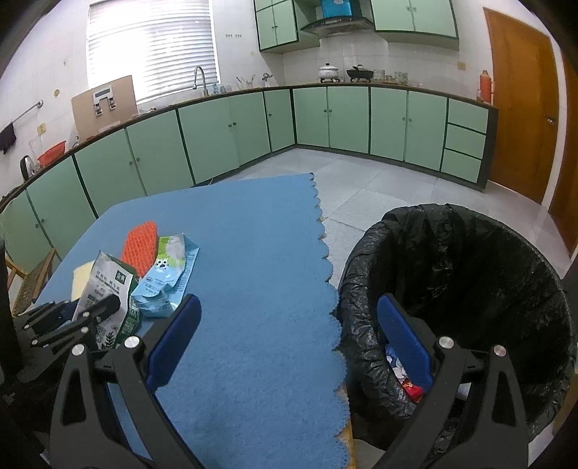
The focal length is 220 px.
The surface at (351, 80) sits 181 centimeters from the camera.
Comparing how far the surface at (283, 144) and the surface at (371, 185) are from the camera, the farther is the surface at (283, 144).
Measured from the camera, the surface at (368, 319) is 16 centimeters away.
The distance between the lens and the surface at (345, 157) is 208 centimeters.
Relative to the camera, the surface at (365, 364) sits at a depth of 13 centimeters.
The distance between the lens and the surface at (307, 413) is 12 centimeters.
